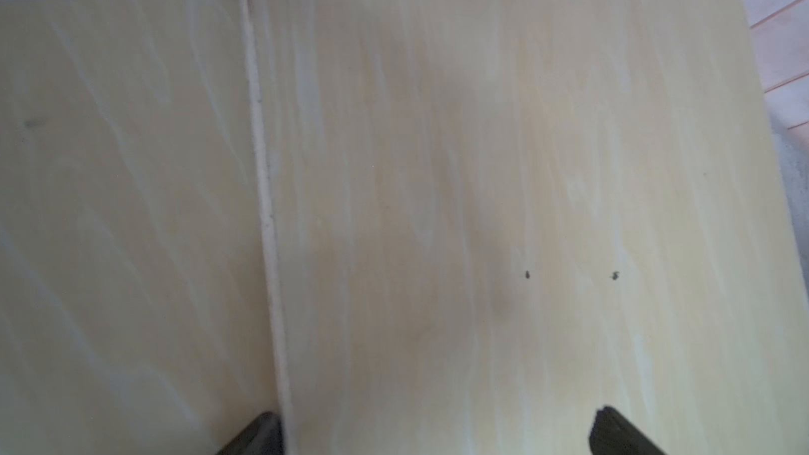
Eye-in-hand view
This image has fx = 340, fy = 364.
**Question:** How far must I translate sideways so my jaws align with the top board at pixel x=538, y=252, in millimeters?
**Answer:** 42 millimeters right

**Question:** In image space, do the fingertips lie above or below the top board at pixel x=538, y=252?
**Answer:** below

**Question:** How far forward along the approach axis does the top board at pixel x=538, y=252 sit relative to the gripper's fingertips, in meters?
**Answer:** 0.061 meters

